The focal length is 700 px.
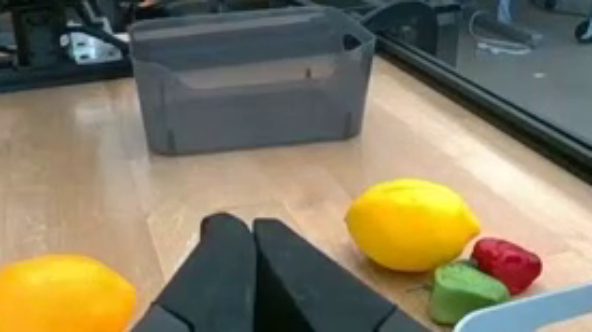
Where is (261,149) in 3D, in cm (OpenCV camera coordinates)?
(-3.0, -1.4, 56.8)

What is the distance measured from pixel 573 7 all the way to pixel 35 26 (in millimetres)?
4143

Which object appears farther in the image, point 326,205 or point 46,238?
point 326,205

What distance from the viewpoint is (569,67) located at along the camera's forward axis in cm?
339.9

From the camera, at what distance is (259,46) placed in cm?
66.6

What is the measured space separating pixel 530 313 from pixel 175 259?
22.3cm

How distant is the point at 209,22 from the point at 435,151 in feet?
0.795

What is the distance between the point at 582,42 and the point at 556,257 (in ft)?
11.839

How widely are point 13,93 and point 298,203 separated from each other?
37.2 cm

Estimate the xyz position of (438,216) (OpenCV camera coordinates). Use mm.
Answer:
(74, 27, 394)

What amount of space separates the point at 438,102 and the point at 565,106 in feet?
8.146

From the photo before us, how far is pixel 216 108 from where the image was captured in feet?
1.772

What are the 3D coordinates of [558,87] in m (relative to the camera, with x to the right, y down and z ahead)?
(1.104, -0.343, 3.163)

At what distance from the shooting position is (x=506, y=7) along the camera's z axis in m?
3.964

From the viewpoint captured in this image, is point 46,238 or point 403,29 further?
point 403,29

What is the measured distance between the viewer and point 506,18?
400.7 cm

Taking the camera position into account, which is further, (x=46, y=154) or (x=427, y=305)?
(x=46, y=154)

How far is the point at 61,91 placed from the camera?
0.698 m

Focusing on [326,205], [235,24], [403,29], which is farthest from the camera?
[403,29]

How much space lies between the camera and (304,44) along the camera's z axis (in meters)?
0.674

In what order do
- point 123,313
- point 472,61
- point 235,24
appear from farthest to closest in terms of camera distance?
point 472,61, point 235,24, point 123,313

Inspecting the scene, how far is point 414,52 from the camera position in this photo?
74.9 cm

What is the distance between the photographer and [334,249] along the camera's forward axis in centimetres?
43.9
